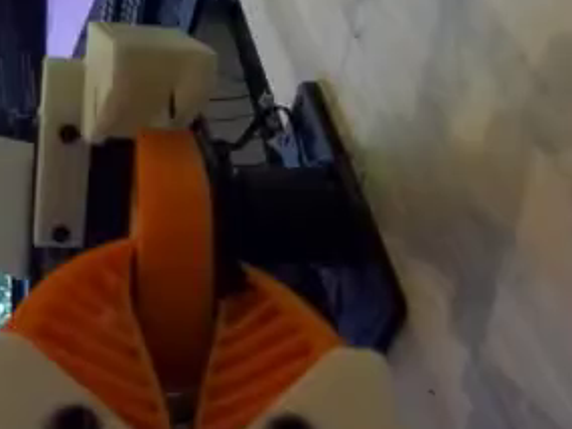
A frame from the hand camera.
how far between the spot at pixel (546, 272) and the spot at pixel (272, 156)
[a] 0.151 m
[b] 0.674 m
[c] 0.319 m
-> c
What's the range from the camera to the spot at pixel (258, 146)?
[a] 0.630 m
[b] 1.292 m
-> a
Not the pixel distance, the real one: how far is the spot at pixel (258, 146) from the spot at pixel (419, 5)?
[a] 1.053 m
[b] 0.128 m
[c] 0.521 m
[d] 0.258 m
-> d
